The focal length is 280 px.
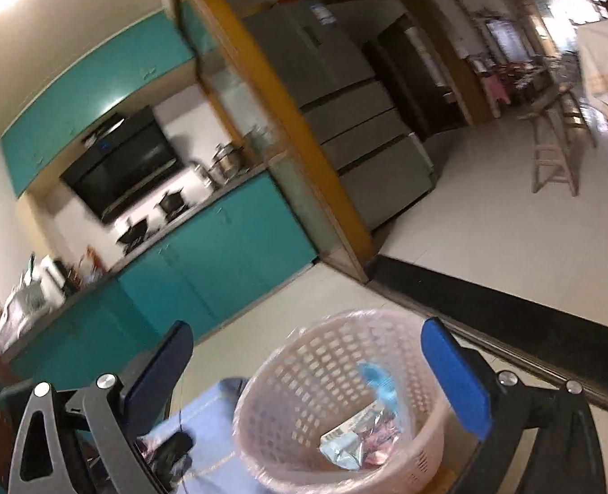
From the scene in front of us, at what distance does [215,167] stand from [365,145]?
1.12 metres

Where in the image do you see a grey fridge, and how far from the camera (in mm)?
(357,123), 1725 mm

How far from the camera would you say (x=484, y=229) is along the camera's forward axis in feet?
3.85

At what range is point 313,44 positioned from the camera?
5.079 feet

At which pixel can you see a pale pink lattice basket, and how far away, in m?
(312, 369), 0.414 m

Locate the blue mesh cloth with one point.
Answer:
(378, 385)

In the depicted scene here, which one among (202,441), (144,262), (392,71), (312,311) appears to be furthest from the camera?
(392,71)

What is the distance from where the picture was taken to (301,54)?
154.0cm

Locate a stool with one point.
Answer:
(555, 149)

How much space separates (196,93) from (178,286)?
64.26 inches

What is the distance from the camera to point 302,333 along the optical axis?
414mm

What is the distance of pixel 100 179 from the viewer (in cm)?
166.9

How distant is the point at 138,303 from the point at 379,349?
177.1cm

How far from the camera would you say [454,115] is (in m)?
3.58

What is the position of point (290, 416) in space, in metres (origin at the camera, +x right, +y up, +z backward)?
(-0.022, -0.263, -0.370)

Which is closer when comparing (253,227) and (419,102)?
(253,227)

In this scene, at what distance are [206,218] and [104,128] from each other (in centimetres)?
115.8

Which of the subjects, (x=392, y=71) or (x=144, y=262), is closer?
(x=144, y=262)

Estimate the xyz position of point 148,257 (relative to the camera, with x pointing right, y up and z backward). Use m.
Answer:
(-1.022, -0.072, -1.612)

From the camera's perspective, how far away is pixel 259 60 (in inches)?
47.59

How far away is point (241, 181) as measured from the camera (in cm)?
173.2
